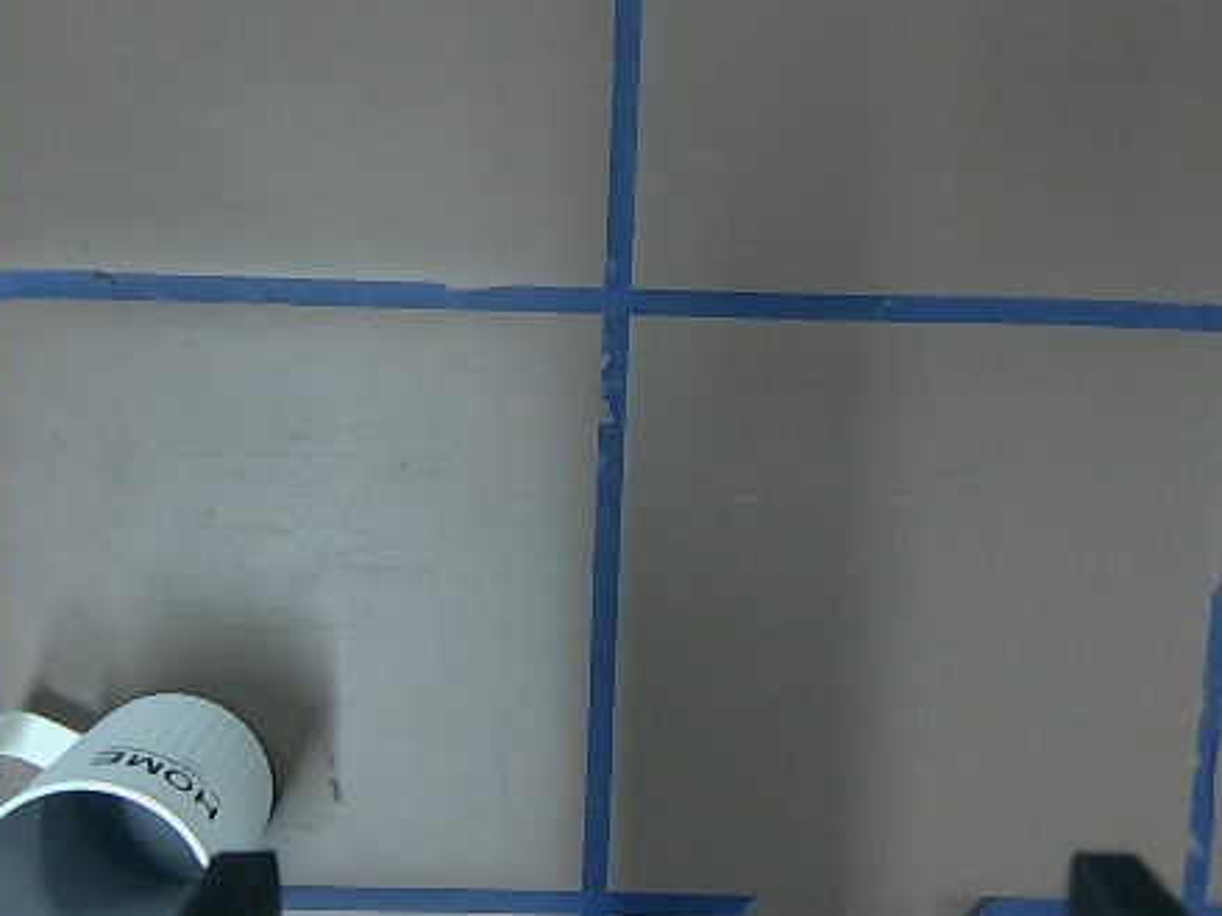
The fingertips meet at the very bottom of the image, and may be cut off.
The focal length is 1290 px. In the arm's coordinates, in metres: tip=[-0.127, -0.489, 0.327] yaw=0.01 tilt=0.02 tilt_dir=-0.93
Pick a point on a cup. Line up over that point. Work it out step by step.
Cup: pixel (76, 875)
Going straight down, the gripper lands at: (587, 467)
Error right in the picture ≈ -0.189 m
Error up in the picture ≈ -0.142 m
Picture right, in the arm's axes = (cos(yaw), sin(yaw)) = (cos(0.01), sin(0.01)) = (1.000, 0.010)
Picture up, in the arm's axes = (-sin(yaw), cos(yaw)) = (-0.010, 1.000)
Move = error right * picture right + error up * picture up = -0.189 * (1.000, 0.010) + (-0.142) * (-0.010, 1.000) = (-0.188, -0.144) m
Goal = tip + move = (-0.127, -0.489) + (-0.188, -0.144) = (-0.315, -0.633) m
Distance to move = sqrt((-0.188)^2 + (-0.144)^2) = 0.237 m
Lined up to begin with (within 0.02 m)? 0.237 >= 0.02, so no
